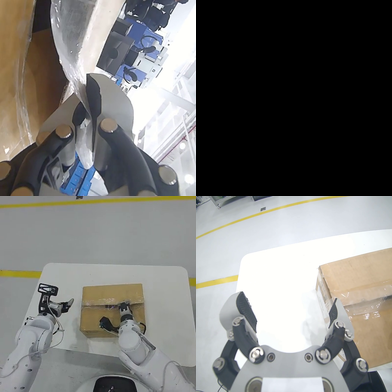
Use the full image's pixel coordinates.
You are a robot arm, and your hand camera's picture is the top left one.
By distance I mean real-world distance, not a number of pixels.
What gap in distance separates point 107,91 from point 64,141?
0.040 m

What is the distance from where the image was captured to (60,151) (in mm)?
80

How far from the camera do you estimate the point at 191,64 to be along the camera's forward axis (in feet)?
20.330

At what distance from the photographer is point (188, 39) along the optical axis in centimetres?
565.2

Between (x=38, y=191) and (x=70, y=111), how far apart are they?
0.047 metres

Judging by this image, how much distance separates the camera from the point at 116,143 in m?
0.079

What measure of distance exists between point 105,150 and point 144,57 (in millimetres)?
4252

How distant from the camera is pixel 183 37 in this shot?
5600mm

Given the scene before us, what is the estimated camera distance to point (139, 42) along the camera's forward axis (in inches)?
162.74

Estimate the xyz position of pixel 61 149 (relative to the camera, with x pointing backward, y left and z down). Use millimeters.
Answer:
(-80, 18, 24)

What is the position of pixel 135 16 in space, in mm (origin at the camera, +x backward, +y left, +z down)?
(-3354, -767, -1686)

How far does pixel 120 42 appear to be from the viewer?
12.643 ft

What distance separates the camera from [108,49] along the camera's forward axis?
4024mm

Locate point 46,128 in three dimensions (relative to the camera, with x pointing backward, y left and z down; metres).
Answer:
(-0.091, 0.029, 0.016)

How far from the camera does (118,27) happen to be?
3914mm
